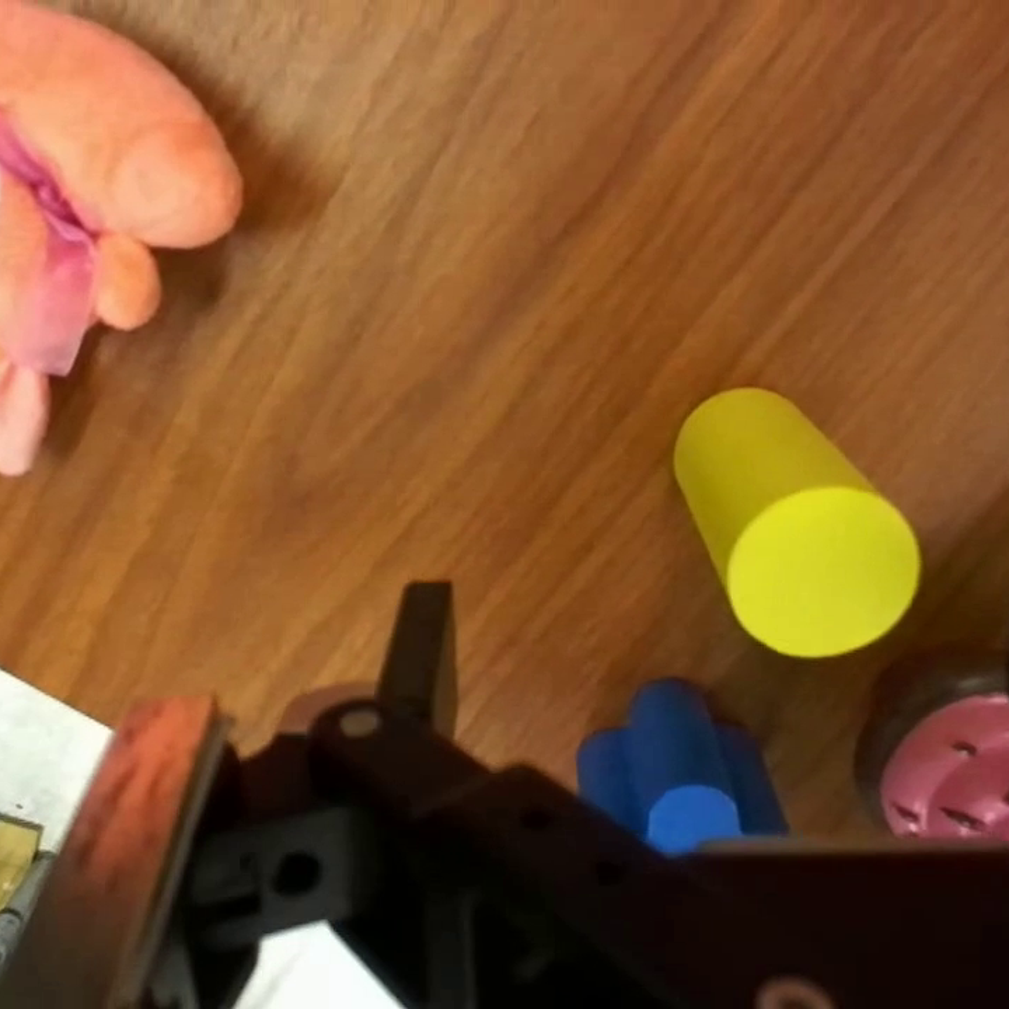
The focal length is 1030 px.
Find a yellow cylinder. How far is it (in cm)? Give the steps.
Position in the image: (812, 544)
Edge pixels: (724, 585), (850, 463)
Size in the image = √((850 − 724)² + (585 − 463)²) = 175 px
Real size ≈ 2.7 cm
Depth = focal length × real size ÷ size in the image = 1030 × 2.7 ÷ 175 = 15.9 cm
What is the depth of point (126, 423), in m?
0.217
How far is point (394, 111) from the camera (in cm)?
19.4
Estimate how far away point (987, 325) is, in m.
0.210
